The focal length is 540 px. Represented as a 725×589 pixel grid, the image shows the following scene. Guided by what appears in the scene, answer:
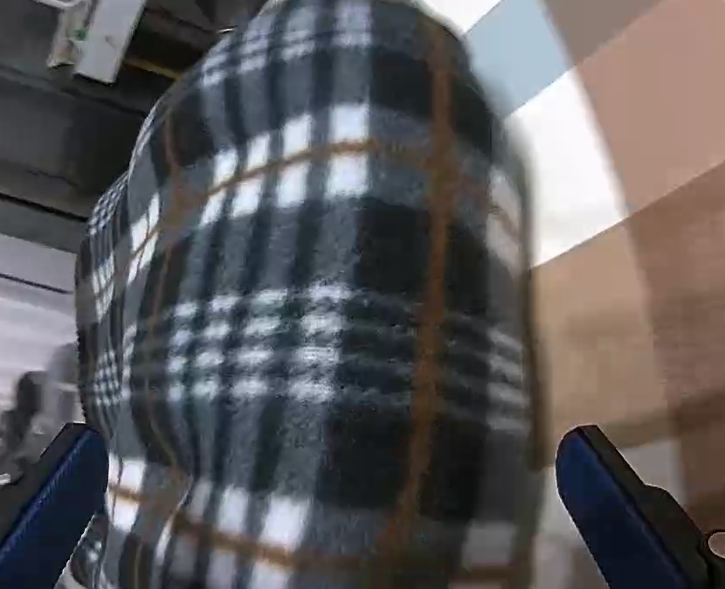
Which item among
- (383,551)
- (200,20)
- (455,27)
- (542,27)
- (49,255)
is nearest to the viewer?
(383,551)

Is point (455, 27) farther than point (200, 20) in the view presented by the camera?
No

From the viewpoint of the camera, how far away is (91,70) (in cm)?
153.9

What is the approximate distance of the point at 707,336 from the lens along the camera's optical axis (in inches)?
4.39

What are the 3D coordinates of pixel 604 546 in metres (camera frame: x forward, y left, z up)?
(0.087, -0.046, -0.048)

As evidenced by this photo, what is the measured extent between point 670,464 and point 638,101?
104mm

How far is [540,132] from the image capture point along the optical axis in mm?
175

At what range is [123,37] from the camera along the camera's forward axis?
143.9cm

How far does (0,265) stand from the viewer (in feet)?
8.779

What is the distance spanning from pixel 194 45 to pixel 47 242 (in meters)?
1.517

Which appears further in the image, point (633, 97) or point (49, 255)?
point (49, 255)

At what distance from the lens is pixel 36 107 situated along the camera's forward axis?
1627 mm

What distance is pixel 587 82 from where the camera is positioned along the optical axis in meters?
0.160

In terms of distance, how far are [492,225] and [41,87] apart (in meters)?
1.957

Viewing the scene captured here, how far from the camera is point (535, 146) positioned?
17.6 centimetres

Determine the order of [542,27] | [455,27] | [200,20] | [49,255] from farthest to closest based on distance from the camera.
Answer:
[49,255], [200,20], [455,27], [542,27]

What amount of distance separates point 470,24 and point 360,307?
0.556ft

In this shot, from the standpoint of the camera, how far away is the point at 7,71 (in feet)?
4.780

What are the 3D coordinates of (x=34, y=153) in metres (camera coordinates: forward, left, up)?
(1.865, 1.347, 0.570)

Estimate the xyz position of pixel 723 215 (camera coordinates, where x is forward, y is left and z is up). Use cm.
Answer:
(11.3, -9.1, 1.9)

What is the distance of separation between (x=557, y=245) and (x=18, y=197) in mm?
2735

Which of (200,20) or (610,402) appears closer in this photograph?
(610,402)
